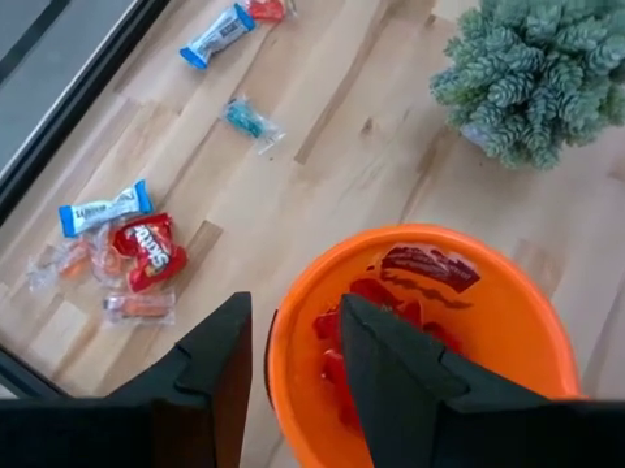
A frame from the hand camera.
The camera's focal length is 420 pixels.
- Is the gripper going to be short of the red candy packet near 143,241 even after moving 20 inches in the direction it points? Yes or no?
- No.
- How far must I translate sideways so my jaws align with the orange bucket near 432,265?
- From here, 4.1 inches right.
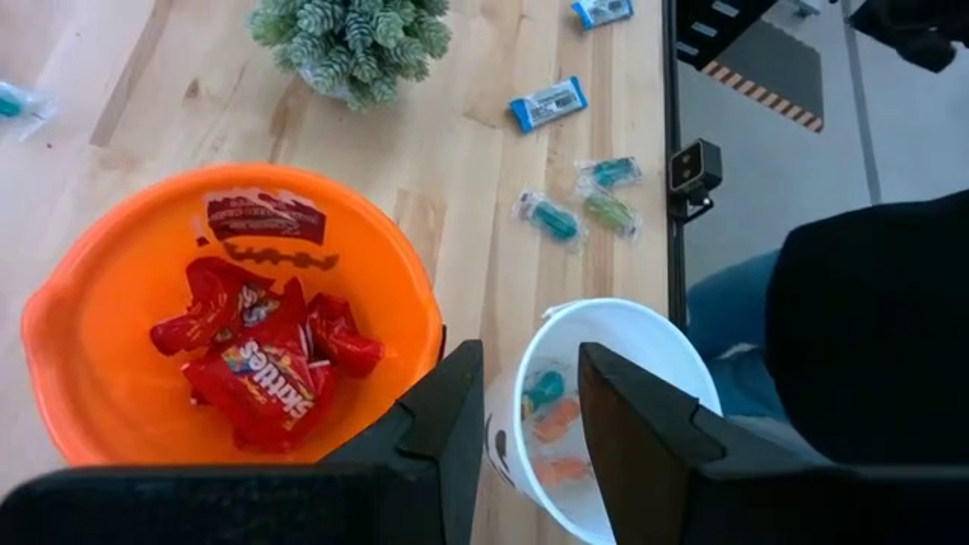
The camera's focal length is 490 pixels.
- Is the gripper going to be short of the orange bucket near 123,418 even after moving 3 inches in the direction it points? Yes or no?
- Yes.
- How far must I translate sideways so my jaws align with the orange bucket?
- From here, 7.1 inches left.
